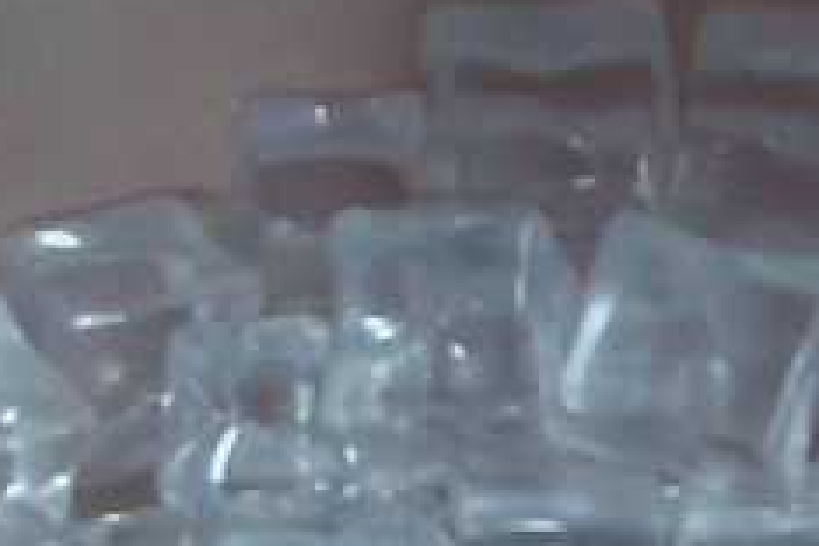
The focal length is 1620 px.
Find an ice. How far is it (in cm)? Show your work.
Pixel: (103, 281)
Endpoints: (55, 363), (258, 277)
Span in the image = sqrt((258 - 55)^2 + (363 - 277)^2) = 220 px
Actual span ≈ 2.3 cm
Distance from the camera = focal length * actual span / span in the image = 1620 * 2.3 / 220 = 16.9 cm
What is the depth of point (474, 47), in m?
0.16
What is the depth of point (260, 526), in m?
0.16
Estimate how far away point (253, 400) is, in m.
0.16
